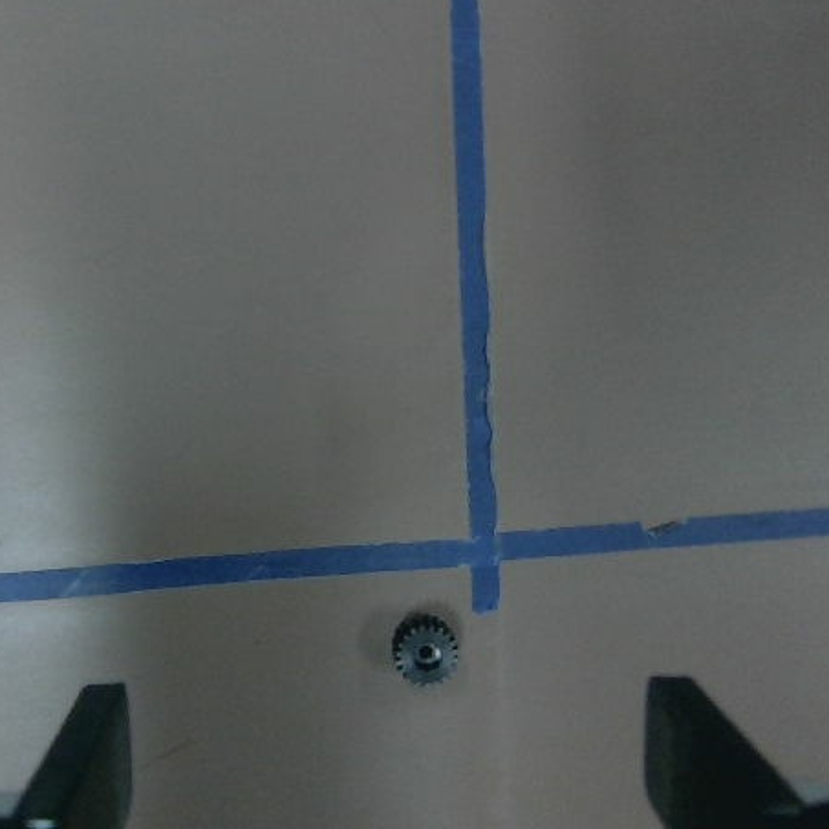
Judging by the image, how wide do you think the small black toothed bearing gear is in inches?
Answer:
0.9 inches
